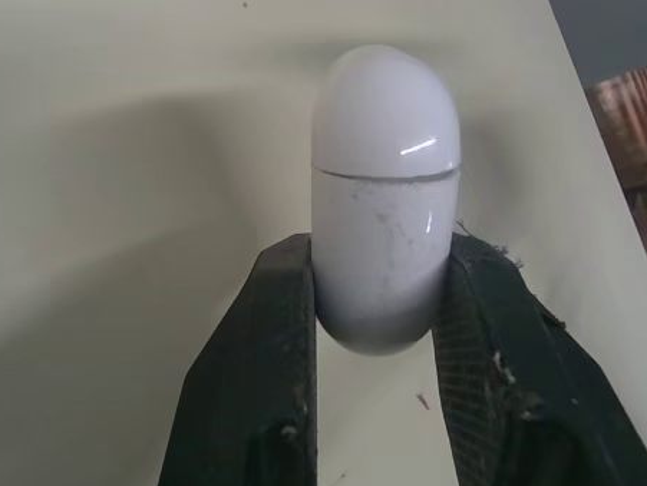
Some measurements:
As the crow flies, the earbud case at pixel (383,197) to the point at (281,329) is 2.1 cm.
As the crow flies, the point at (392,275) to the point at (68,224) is 6.5 cm.
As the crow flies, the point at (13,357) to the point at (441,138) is 7.7 cm.
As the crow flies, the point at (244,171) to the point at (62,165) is 4.8 cm.
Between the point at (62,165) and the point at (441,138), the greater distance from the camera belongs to the point at (62,165).
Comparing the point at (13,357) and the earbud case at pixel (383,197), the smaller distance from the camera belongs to the earbud case at pixel (383,197).
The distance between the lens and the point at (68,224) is 10.6 cm.
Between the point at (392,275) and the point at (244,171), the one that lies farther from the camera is the point at (244,171).
